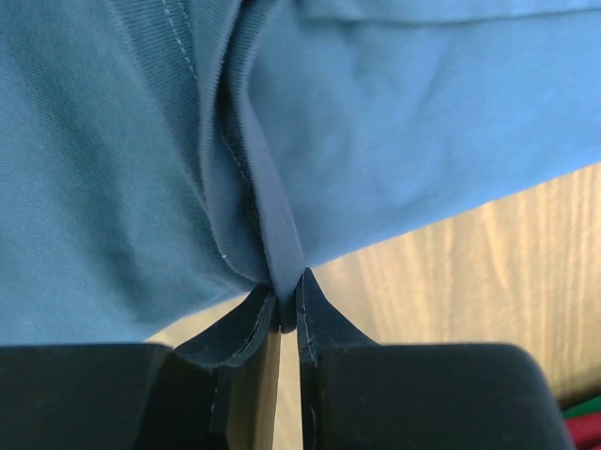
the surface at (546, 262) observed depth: 0.218 metres
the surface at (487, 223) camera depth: 0.196 metres
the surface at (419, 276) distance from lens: 0.200 metres
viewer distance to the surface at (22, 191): 0.130 metres
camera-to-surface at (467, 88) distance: 0.158 metres
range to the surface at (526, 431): 0.029 metres
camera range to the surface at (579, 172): 0.196 metres
